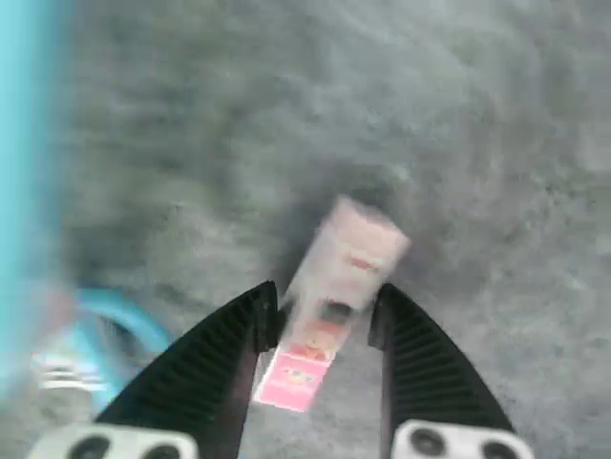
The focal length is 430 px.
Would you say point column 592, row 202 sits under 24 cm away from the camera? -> Yes.
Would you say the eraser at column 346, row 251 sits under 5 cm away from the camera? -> No.
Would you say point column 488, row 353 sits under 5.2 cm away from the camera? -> No.
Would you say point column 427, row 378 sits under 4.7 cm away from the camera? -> No.
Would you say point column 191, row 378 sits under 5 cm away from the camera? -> No.
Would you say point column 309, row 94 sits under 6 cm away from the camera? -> No.
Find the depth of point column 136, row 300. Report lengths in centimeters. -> 13.1
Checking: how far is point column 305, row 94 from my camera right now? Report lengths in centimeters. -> 11.1
